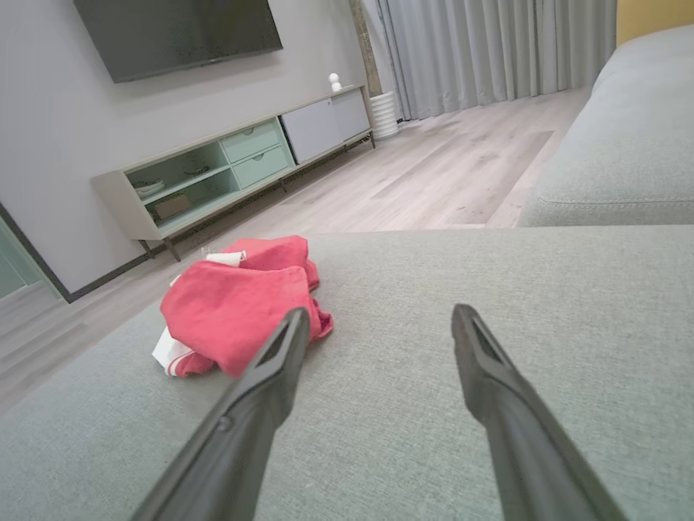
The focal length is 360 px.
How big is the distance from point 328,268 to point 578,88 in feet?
10.861

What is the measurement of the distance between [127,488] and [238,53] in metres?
2.557

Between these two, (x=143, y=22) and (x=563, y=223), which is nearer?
(x=563, y=223)

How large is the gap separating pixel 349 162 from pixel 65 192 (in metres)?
1.752

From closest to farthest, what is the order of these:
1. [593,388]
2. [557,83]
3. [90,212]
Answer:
[593,388], [90,212], [557,83]

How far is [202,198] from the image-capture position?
2.179 metres

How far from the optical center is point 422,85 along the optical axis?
351.1cm

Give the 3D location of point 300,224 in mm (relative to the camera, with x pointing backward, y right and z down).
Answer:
(-1840, -231, -177)

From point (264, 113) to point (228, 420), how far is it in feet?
9.104

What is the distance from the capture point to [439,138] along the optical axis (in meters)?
2.615

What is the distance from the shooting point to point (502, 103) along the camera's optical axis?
3.056 metres

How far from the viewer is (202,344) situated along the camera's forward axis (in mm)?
253

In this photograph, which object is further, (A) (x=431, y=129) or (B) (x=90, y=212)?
(A) (x=431, y=129)

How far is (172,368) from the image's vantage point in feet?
1.018

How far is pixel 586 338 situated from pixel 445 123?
124.99 inches

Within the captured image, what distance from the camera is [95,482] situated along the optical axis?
0.246 metres

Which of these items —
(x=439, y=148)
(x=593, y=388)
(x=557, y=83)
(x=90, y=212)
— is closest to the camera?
(x=593, y=388)

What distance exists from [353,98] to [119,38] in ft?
4.840

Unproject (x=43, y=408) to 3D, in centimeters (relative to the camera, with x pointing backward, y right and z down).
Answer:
(-36.0, -30.4, 14.8)

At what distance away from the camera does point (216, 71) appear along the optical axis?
2322mm

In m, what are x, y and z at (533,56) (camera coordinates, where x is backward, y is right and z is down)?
(-2.886, 1.516, -1.660)

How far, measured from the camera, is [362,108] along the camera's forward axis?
284.5 centimetres
